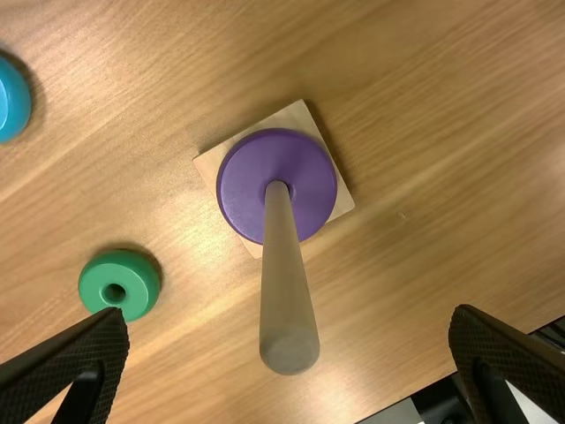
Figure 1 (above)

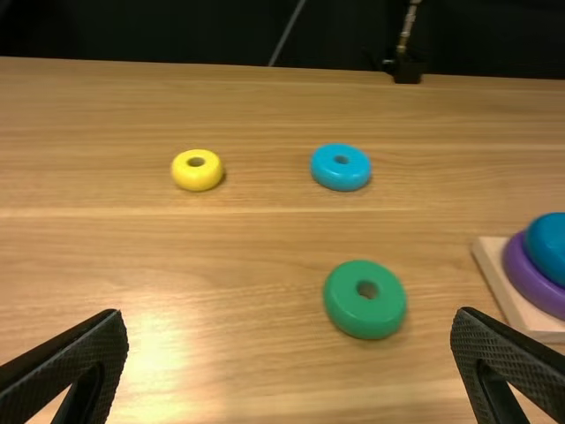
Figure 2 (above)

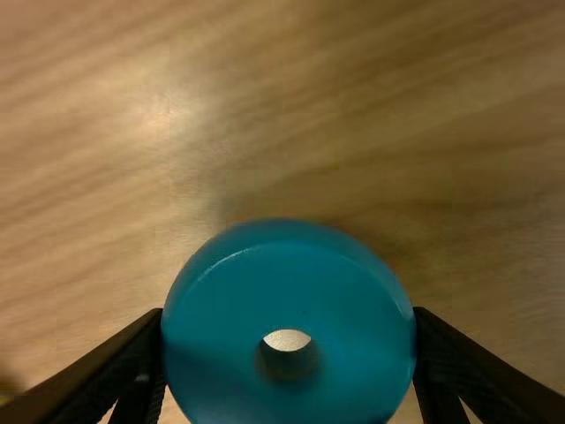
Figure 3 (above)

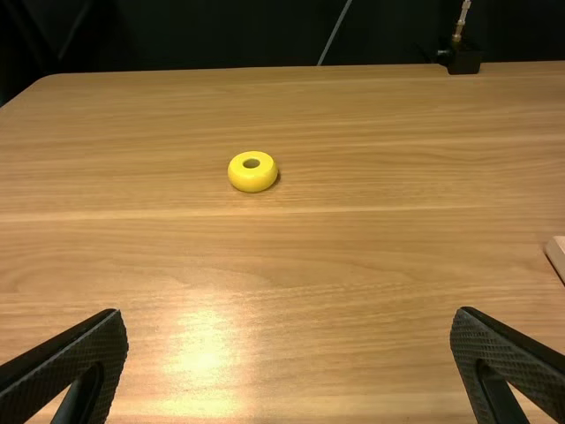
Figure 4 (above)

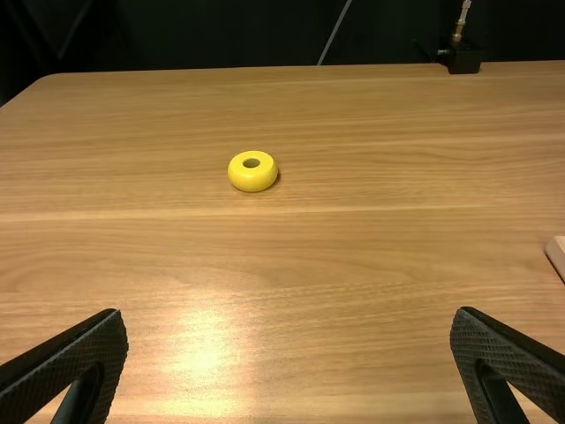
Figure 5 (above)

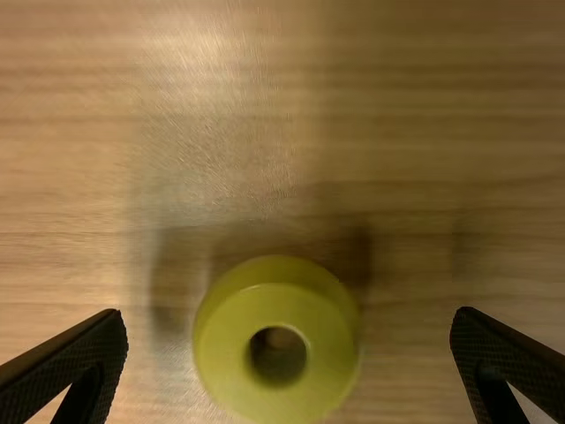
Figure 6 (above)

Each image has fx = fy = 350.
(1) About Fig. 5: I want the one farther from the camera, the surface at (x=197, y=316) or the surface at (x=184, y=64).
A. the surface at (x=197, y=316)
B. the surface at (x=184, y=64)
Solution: B
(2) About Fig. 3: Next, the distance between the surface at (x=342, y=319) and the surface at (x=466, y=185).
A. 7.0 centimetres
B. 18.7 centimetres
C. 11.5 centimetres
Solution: A
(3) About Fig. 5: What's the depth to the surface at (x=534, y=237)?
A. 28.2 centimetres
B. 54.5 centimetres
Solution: A
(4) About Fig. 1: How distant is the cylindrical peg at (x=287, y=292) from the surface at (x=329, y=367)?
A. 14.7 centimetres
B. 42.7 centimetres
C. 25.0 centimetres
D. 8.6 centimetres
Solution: C
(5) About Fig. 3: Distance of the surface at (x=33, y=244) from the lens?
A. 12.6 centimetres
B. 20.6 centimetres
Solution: A
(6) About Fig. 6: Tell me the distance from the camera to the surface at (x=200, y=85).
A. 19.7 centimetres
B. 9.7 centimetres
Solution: B
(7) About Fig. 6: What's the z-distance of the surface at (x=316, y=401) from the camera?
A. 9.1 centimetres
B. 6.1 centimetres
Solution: A
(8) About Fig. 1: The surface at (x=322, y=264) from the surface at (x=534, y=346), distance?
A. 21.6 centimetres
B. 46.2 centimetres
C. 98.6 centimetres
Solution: A
